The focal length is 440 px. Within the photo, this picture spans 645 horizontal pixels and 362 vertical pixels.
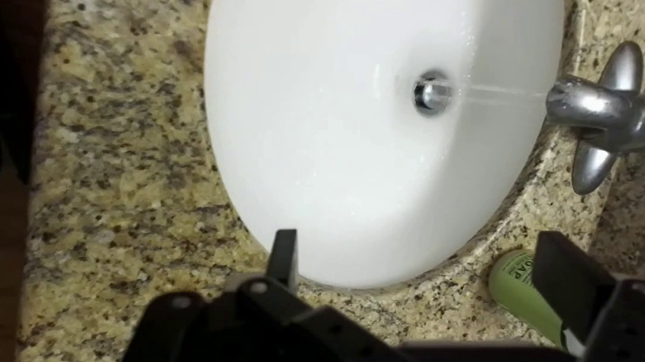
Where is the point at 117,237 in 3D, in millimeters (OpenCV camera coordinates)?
(-152, 42, 328)

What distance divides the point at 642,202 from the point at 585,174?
67 millimetres

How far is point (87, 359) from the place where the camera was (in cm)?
34.2

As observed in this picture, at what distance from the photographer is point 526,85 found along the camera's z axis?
0.483 metres

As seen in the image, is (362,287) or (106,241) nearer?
(106,241)

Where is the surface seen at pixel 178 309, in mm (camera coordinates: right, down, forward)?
(-34, 31, 104)

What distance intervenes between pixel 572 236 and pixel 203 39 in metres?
0.439

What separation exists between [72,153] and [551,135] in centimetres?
43.2

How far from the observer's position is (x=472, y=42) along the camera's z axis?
0.543m

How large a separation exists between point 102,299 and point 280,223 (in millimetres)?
166

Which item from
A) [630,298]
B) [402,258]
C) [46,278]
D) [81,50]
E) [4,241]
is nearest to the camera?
[630,298]

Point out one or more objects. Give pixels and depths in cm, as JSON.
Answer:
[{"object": "drain", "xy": [433, 93], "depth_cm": 55.6}]

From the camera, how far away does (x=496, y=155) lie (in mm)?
496

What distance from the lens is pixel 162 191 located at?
0.331 metres

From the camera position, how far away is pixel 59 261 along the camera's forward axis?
0.320 meters

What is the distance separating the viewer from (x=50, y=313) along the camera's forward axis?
326 millimetres

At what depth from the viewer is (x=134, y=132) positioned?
1.035ft

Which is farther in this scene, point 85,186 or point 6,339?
point 6,339
